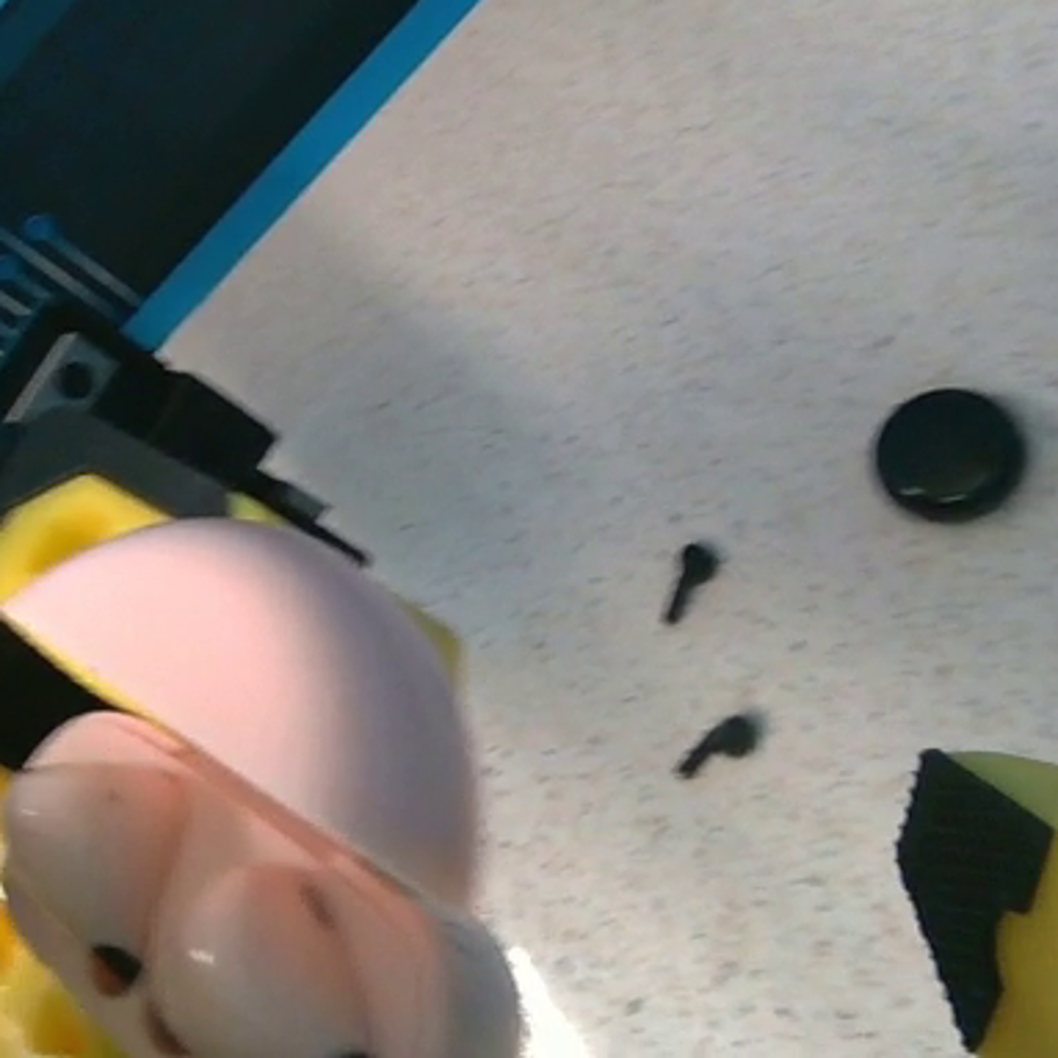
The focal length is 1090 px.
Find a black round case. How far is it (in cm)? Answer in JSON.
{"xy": [948, 454], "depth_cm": 36.2}
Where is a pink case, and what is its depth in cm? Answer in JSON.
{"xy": [238, 810], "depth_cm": 8.3}
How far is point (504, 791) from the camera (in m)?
0.420
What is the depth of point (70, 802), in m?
0.083
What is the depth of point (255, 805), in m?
0.083
